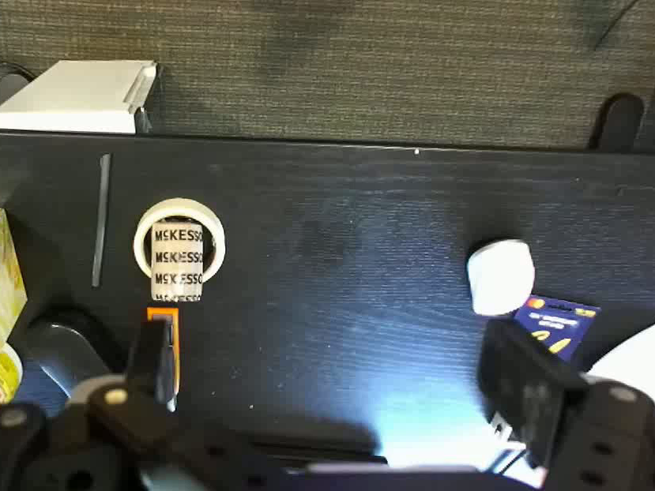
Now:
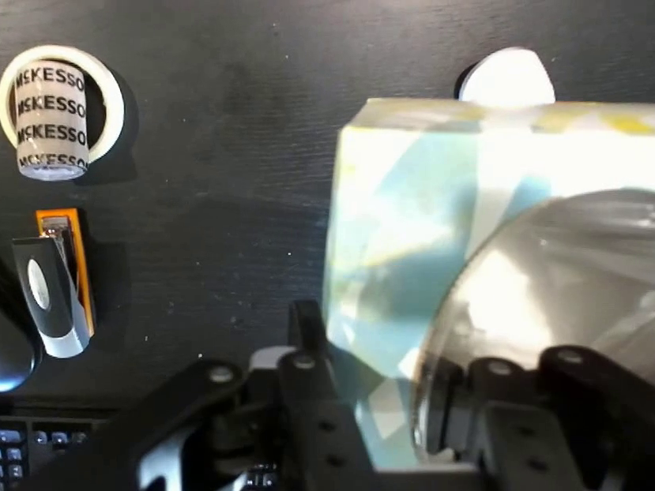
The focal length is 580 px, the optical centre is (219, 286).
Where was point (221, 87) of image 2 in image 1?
[298, 236]
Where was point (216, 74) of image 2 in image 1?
[296, 228]
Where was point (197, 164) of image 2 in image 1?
[271, 284]
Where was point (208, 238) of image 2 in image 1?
[270, 332]
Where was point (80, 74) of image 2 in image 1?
[200, 228]
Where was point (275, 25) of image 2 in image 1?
[345, 201]
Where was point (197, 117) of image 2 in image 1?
[277, 254]
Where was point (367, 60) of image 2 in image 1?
[407, 229]
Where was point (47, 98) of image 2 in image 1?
[181, 254]
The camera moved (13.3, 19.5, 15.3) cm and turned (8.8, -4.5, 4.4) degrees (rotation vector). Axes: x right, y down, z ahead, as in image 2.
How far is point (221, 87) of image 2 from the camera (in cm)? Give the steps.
Same point in image 1: (298, 236)
Lens distortion: small
With the camera's turn undone = (298, 236) rotated by (-8.8, 4.5, -4.4) degrees = (344, 317)
Disparity in y = 317 - 87 = 230 px
Pixels from centre = 317 - 286 = 31 px
Depth = (focal length * move down - pixels from centre * move ahead) / disparity = (580 * 19.5 - 31 * 15.3) / 230 = (11310 - 474.3) / 230 = 10835.7 / 230 = 47.1 cm
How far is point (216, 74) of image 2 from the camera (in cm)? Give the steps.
Same point in image 1: (296, 228)
Lens distortion: small
With the camera's turn undone = (296, 228) rotated by (-8.8, 4.5, -4.4) degrees = (341, 310)
Disparity in y = 310 - 74 = 236 px
Pixels from centre = 310 - 286 = 24 px
Depth = (focal length * move down - pixels from centre * move ahead) / disparity = (580 * 19.5 - 24 * 15.3) / 236 = (11310 - 367.2) / 236 = 10942.8 / 236 = 46.4 cm
